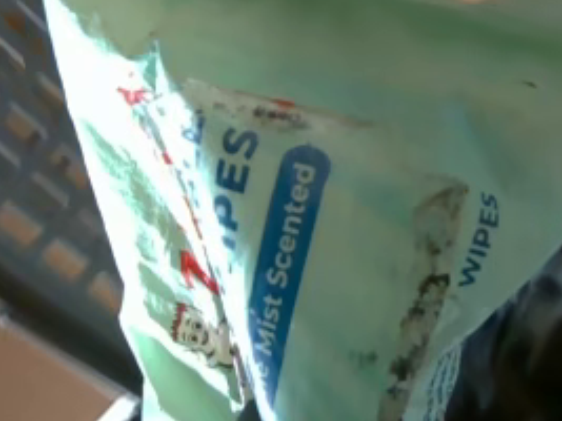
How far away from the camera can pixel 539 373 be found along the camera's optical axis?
0.391 meters

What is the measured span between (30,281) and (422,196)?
1.264 ft

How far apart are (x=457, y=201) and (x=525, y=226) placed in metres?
0.012

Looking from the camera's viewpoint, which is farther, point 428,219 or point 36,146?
point 36,146

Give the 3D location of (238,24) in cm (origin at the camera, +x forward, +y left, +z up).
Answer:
(8.0, 0.5, 2.2)

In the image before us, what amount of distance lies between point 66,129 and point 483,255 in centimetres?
37.4

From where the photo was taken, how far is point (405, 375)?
0.251ft

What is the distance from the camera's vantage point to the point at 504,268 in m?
0.082

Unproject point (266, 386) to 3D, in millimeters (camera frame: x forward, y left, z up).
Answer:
(73, 1, -18)

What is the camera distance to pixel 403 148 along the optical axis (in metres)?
0.075

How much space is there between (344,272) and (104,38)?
43 mm

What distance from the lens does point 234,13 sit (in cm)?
8.1

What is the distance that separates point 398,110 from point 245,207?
20mm

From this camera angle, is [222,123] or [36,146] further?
[36,146]

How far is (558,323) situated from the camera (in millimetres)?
409

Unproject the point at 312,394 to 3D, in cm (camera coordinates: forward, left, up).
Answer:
(7.3, -0.3, -1.9)

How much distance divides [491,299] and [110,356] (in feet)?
1.285

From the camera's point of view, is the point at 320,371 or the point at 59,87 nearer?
the point at 320,371

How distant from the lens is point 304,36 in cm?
7.9

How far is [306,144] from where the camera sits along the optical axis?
7.2 cm

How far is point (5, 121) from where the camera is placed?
0.400 meters
